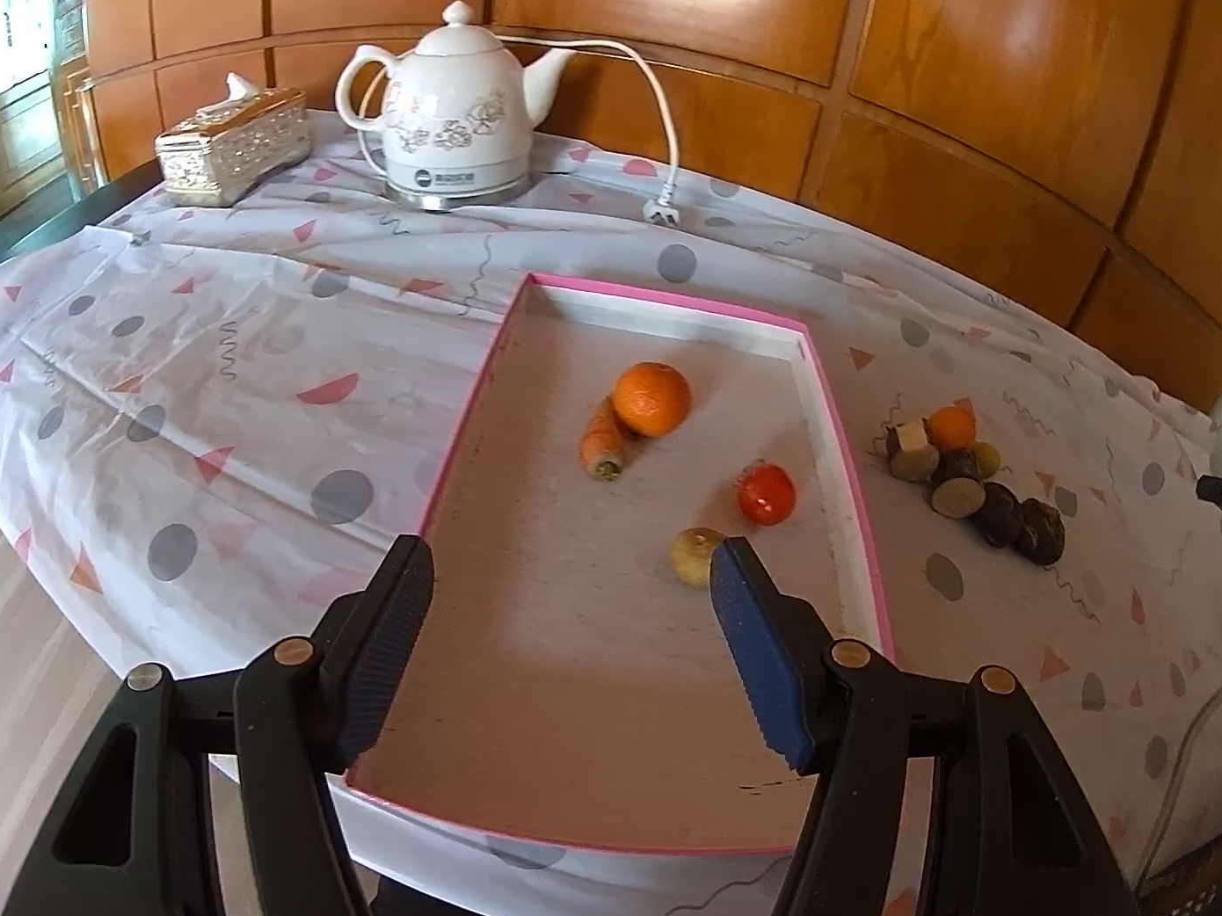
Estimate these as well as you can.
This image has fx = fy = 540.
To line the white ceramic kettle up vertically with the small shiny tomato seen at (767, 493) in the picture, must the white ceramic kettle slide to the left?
no

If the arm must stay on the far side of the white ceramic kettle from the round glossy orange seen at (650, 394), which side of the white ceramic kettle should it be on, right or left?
left

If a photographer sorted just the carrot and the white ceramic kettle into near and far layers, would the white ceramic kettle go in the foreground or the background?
the background

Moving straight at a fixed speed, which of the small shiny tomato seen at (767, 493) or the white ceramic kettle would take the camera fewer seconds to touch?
the small shiny tomato

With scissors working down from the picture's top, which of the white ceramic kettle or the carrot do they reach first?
the white ceramic kettle

